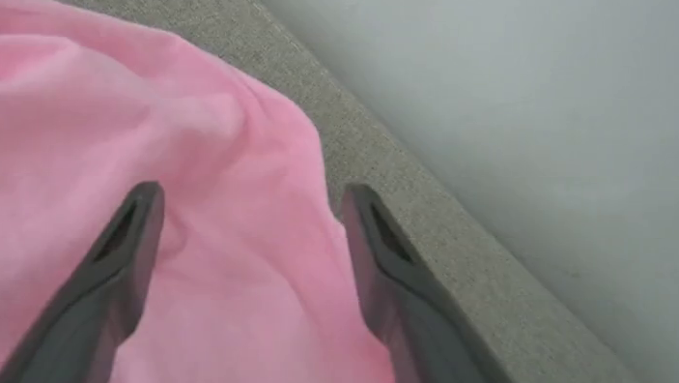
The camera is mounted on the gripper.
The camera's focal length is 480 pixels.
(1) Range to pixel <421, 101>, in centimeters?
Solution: 30.3
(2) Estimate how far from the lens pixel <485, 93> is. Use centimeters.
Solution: 27.1
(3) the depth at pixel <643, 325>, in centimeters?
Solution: 35.8
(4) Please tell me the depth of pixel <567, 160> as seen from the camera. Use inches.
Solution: 11.0
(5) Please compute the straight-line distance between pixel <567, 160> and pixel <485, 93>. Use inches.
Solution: 2.2
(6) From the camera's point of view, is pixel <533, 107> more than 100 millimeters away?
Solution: yes
